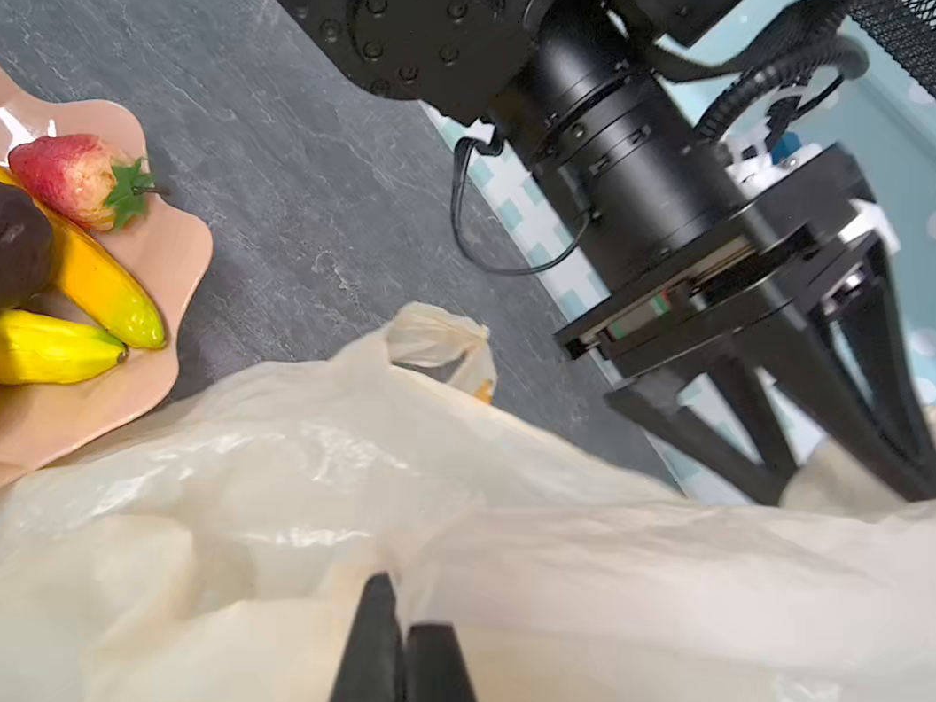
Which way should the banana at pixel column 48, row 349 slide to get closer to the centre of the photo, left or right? Right
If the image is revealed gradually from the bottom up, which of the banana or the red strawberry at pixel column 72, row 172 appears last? The red strawberry
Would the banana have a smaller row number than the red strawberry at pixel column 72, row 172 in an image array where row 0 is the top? No
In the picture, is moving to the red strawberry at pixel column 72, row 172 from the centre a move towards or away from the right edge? Away from
